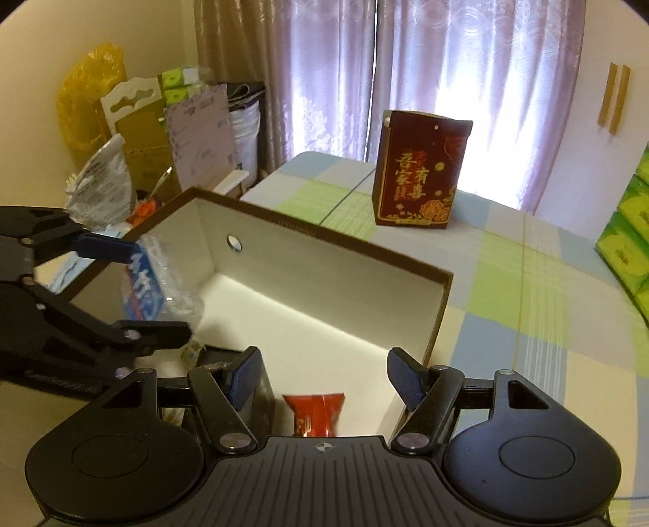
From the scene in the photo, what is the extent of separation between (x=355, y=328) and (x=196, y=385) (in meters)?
0.190

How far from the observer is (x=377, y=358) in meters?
0.250

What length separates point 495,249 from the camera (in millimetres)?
358

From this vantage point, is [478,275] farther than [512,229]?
No

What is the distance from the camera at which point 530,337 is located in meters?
0.261

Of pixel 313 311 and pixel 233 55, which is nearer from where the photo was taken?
pixel 313 311

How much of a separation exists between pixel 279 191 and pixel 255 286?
0.203 m

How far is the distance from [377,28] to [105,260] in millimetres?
1294

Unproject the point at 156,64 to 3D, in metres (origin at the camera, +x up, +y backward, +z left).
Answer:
(1.050, -1.052, 0.797)

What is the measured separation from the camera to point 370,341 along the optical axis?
10.09 inches

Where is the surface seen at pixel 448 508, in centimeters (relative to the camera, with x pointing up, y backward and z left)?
(-3.8, -3.6, -2.1)

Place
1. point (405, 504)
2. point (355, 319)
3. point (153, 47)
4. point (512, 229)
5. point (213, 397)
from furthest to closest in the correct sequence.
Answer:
point (153, 47)
point (512, 229)
point (355, 319)
point (213, 397)
point (405, 504)

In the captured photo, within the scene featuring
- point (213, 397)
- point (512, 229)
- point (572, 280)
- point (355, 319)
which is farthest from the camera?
point (512, 229)

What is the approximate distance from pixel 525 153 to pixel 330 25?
0.979 metres

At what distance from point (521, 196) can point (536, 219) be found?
844 mm

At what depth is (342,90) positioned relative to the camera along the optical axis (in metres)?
1.165

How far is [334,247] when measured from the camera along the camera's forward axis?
217 millimetres

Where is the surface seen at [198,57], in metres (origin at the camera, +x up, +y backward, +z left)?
(1.206, -1.238, 0.662)

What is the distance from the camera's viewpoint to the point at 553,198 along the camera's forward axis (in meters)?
0.949

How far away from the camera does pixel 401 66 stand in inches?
38.72

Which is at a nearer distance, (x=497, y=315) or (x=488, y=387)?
(x=488, y=387)

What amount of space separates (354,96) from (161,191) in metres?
0.894

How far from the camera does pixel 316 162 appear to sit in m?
0.513
